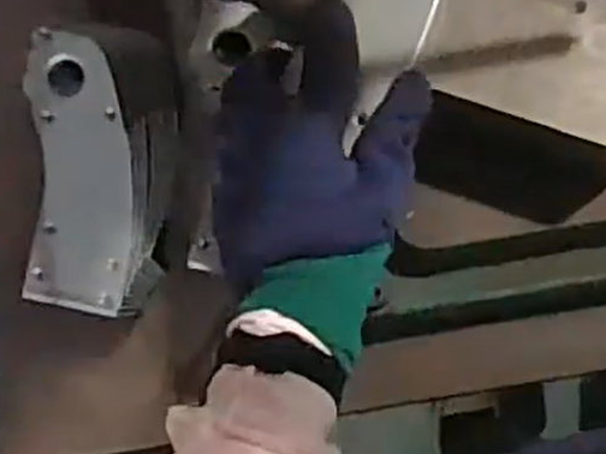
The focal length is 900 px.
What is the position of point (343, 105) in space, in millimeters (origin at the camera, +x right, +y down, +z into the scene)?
(23, -66, 489)

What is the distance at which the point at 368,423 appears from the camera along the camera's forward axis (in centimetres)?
130.9

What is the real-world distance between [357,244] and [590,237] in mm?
162

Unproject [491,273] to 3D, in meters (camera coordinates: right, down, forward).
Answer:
(0.121, 0.030, 0.568)

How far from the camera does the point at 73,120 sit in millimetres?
605

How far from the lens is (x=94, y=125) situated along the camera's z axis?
23.77 inches

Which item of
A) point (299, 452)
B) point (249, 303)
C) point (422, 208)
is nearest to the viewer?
point (299, 452)

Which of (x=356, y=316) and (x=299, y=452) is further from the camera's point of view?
(x=356, y=316)

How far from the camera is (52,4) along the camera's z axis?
0.741m

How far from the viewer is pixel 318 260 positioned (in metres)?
0.472

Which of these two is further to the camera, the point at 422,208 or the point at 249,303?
the point at 422,208

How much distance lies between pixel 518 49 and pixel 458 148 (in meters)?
0.154

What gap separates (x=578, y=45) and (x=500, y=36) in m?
0.043

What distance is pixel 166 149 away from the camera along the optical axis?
0.643m

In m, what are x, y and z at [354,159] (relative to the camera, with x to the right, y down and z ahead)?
(0.028, -0.036, 0.481)

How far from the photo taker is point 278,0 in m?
0.523

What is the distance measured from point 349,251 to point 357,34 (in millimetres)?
121

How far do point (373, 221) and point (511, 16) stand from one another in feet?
0.457

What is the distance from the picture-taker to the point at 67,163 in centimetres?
60.4

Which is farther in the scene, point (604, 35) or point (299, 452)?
point (604, 35)

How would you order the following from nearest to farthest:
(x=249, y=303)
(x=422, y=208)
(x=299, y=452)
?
(x=299, y=452), (x=249, y=303), (x=422, y=208)

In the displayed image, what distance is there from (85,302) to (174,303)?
0.247ft

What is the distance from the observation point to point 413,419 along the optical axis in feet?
4.292
